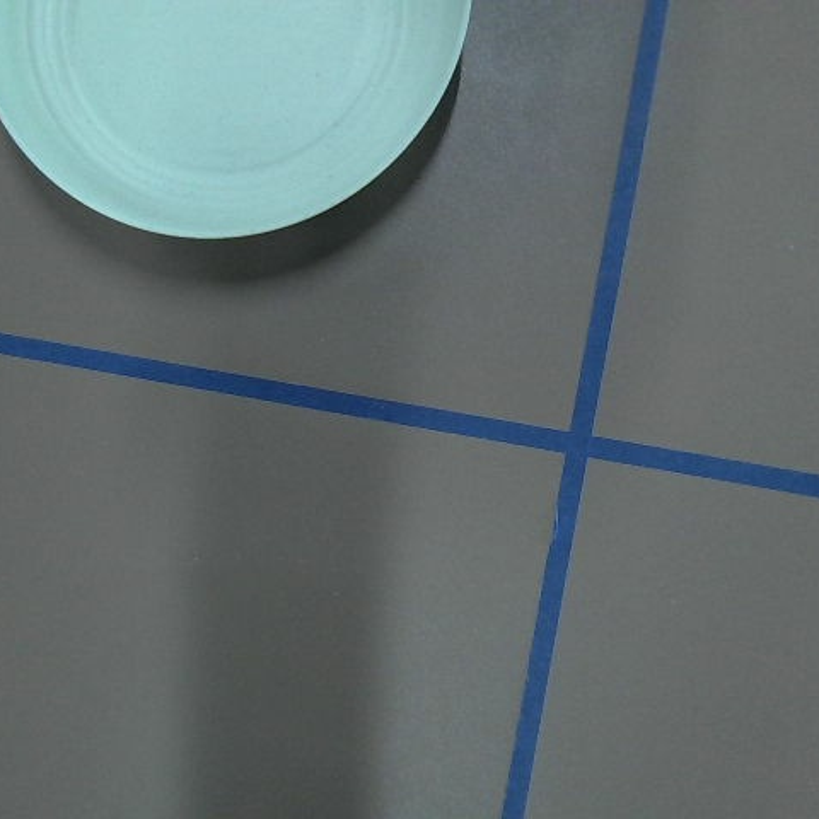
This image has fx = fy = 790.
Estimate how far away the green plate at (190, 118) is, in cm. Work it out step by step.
Real span ≈ 19.4 cm
Edge pixels: (2, 118), (427, 118)
Span in the image = 427 - 2 = 425 px
Depth = focal length · real span / span in the image = 790 · 19.4 / 425 = 36.1 cm
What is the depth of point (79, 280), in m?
0.388
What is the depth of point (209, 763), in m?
0.384
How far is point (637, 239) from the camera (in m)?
0.369
